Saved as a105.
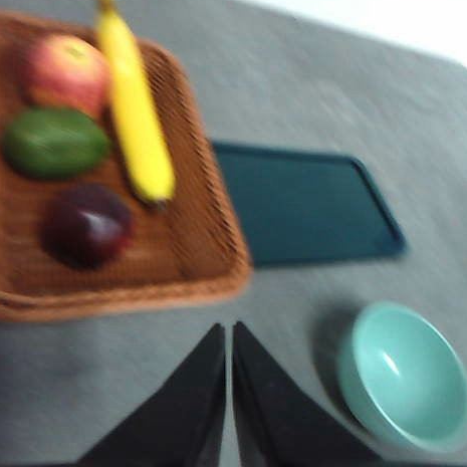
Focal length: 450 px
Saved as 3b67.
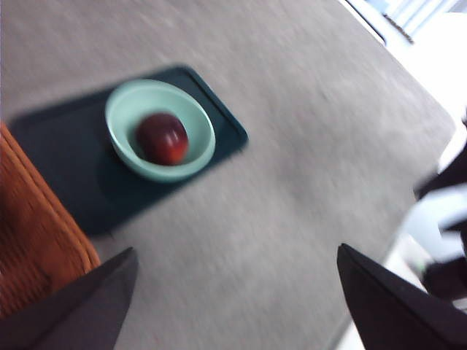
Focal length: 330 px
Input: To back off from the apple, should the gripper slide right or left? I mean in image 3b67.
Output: right
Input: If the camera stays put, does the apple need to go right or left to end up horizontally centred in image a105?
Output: right
